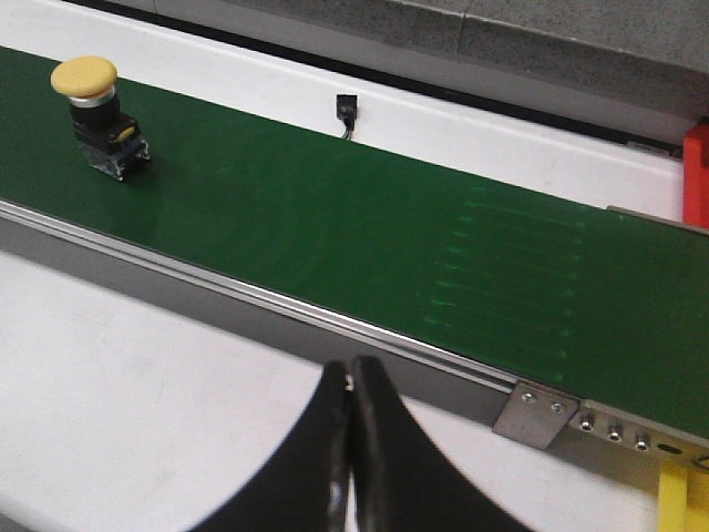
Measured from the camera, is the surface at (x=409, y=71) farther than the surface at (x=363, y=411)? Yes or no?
yes
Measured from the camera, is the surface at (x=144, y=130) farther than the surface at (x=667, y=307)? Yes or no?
yes
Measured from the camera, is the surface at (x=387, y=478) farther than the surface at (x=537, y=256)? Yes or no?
no
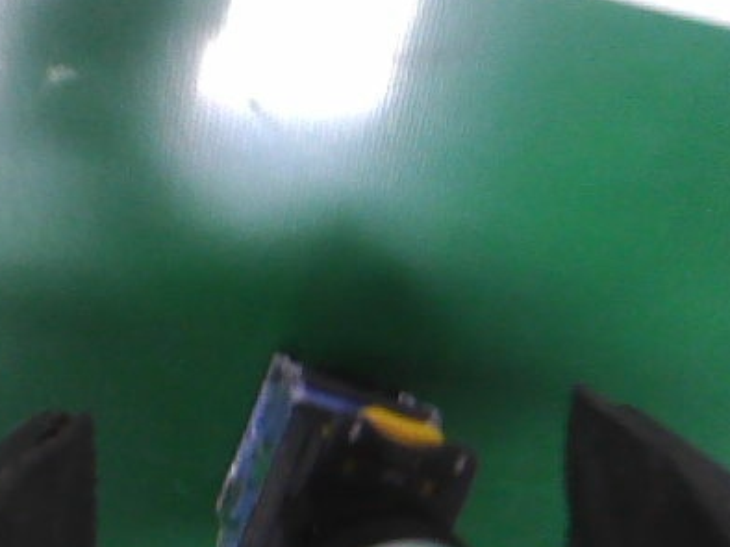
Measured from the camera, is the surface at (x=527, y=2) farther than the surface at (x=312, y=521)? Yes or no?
yes
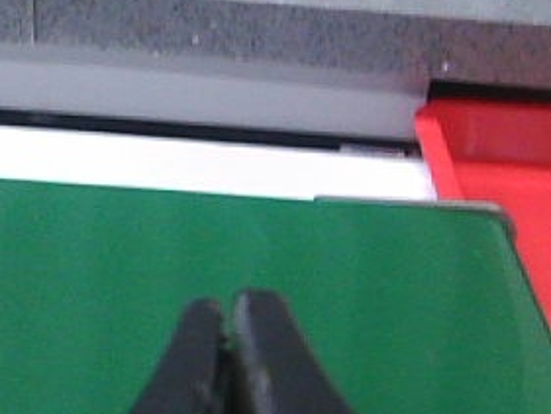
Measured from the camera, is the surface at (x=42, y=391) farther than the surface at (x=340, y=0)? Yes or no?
no
